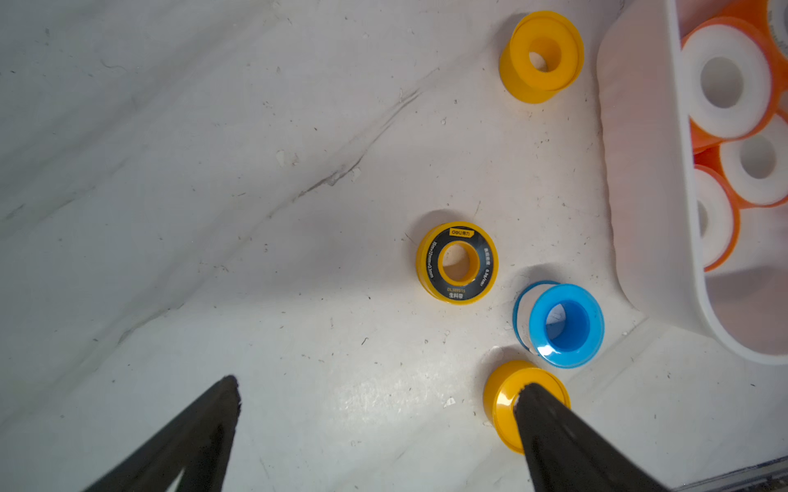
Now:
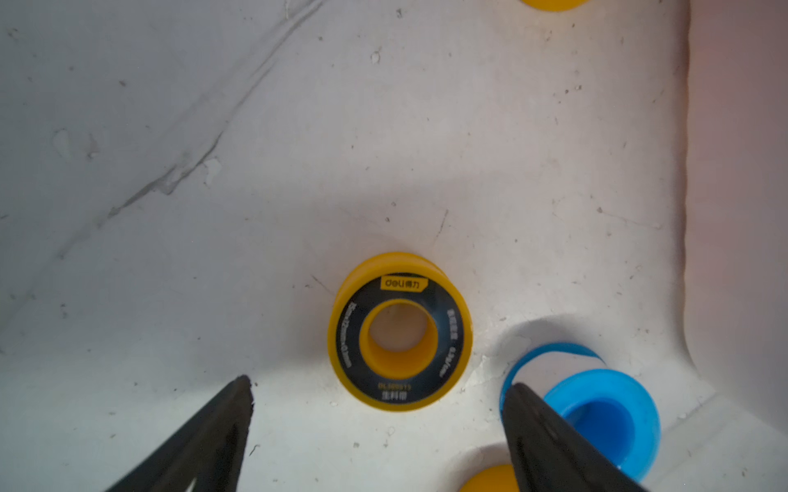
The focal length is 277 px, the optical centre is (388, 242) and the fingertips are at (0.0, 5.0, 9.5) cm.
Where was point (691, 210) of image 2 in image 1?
[612, 206]
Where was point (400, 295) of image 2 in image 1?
[459, 239]
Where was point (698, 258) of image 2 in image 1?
[617, 230]
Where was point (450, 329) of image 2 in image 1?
[486, 259]
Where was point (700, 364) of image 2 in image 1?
[631, 298]
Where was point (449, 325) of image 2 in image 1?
[485, 257]
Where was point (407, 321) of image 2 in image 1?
[458, 262]
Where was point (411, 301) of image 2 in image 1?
[465, 242]
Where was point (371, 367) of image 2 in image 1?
[444, 278]
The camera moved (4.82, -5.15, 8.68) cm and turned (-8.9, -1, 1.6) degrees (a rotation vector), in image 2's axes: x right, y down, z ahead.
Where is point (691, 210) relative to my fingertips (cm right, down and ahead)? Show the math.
In image 1: (612, 206)
Lens distortion: small
Corrected for the turn = (612, 206) rotated by (8.9, 1, -1.6) degrees = (627, 153)
Parallax in x = 627 - 691 = -64 px
Pixels from centre = 627 - 388 = 239 px
Depth = (focal length · move right - pixels from centre · move ahead) / parallax = (277 · 4.82 - 239 · 8.68) / (-64) = (1335.14 - 2074.52) / (-64) = -739.38 / (-64) = 11.6 cm
Right of the camera ≈ 12.8 cm
Down from the camera ≈ -1.2 cm
Offset = (right, down, depth) - fingertips = (12.8, -1.2, 11.6) - (0.0, 5.0, 9.5) = (12.8, -6.2, 2.1) cm
If I closed now, would that point be between the fingertips? no
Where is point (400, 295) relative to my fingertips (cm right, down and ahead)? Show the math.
In image 1: (459, 239)
Lens distortion: small
Corrected for the turn = (459, 239) rotated by (8.9, 1, -1.6) degrees = (465, 193)
Parallax in y = 193 - 295 = -102 px
Pixels from centre = 193 - 242 = -49 px
Depth = (focal length · move down - pixels from centre · move ahead) / parallax = (277 · (-5.15) - (-49) · 8.68) / (-102) = (-1426.55 - (-425.32)) / (-102) = -1001.23 / (-102) = 9.8 cm
Right of the camera = (x - centre x) · depth / focal length = (400 - 388) · 9.8 / 277 = 0.4 cm
Down from the camera = (y - centre y) · depth / focal length = (295 - 242) · 9.8 / 277 = 1.9 cm
Offset = (right, down, depth) - fingertips = (0.4, 1.9, 9.8) - (0.0, 5.0, 9.5) = (0.4, -3.1, 0.3) cm
If I closed now, would that point be between the fingertips? no
